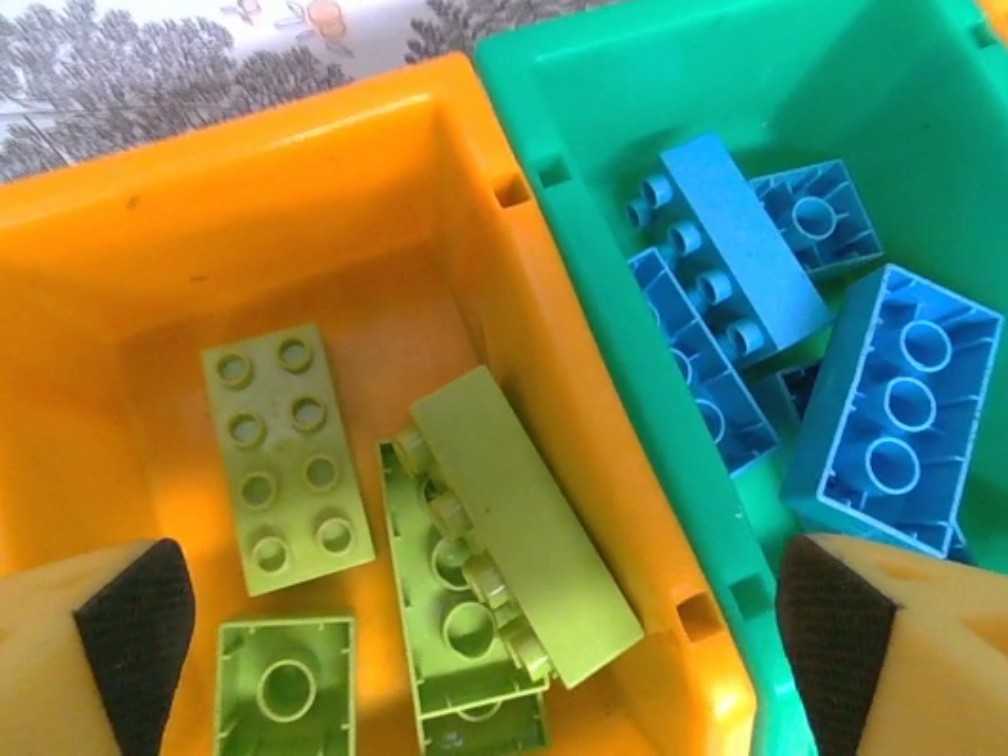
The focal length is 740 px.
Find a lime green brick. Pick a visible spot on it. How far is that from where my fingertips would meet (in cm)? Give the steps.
Where the fingertips would meet: pixel (482, 572), depth: about 9.4 cm
Lime green brick: pixel (292, 480), depth: about 18.6 cm
Ahead = object depth - fingertip depth = 18.6 - 9.4 = 9.2 cm
Right of the fingertips: about -4.6 cm
Down from the fingertips: about 1.1 cm
Straight-line distance = sqrt(ahead^2 + right^2 + down^2) = sqrt(9.2^2 + (-4.6)^2 + 1.1^2) = 10.3 cm
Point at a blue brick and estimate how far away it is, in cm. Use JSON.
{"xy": [882, 457], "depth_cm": 17.5}
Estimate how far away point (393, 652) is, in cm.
19.4
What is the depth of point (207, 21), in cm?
24.7
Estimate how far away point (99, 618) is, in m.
0.074
